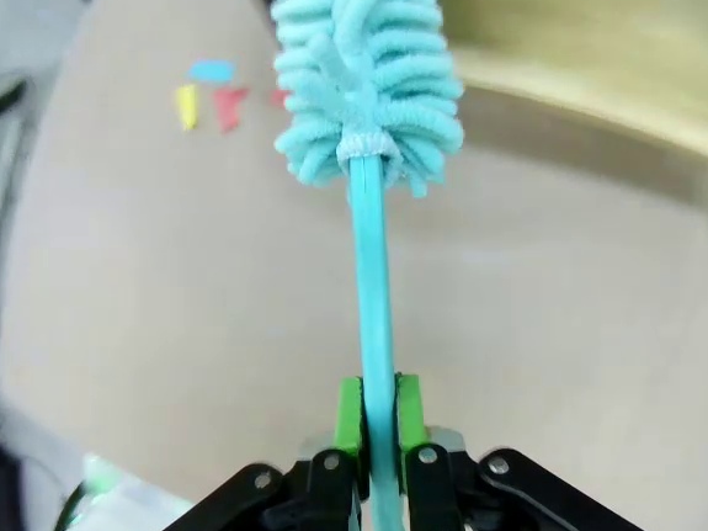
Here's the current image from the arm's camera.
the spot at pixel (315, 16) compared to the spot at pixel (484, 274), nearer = spot at pixel (315, 16)
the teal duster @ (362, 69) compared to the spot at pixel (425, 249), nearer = teal duster @ (362, 69)
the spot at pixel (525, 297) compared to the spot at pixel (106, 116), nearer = spot at pixel (525, 297)
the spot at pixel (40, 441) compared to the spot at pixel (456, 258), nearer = spot at pixel (456, 258)
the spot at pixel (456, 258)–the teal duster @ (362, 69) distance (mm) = 276
